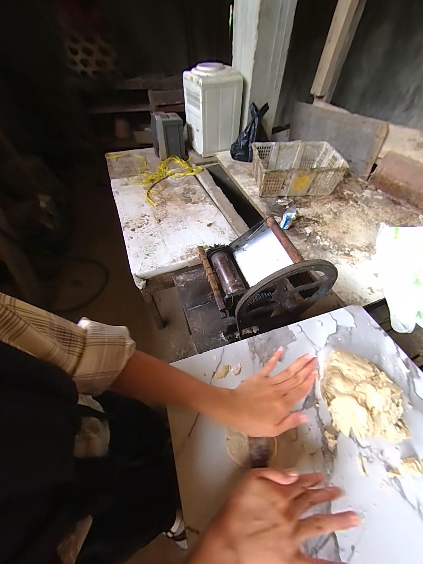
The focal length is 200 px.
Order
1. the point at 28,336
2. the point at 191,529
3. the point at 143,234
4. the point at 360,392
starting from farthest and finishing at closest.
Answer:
the point at 143,234, the point at 360,392, the point at 191,529, the point at 28,336

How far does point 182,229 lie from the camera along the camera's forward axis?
1.04m

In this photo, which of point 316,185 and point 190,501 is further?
point 316,185

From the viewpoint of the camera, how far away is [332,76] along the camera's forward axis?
1.32 m

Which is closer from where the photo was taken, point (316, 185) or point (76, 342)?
point (76, 342)

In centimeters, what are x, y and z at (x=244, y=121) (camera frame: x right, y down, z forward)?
(25.1, -120.5, 146.4)

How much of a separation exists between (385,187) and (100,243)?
7.592 ft

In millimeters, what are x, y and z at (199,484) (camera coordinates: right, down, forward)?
(-18, 304, 294)

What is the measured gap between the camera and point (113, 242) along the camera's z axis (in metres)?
2.00

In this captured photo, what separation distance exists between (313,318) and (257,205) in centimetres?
83.1

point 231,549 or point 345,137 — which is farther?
point 345,137

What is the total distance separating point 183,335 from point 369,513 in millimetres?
1124

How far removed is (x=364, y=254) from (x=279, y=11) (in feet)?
4.64

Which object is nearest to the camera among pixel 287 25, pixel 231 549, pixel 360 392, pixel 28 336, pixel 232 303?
pixel 28 336

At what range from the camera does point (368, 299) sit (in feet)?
2.43

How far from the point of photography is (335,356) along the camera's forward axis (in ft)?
1.24

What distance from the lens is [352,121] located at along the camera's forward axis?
1.22 metres

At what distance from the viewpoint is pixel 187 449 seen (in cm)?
32.1

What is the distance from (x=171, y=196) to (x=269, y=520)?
1316 mm

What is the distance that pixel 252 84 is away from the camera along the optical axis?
1282 mm

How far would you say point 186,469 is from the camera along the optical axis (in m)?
0.31

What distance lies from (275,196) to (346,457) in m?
1.16

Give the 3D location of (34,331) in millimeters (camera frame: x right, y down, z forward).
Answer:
(-183, 51, 202)
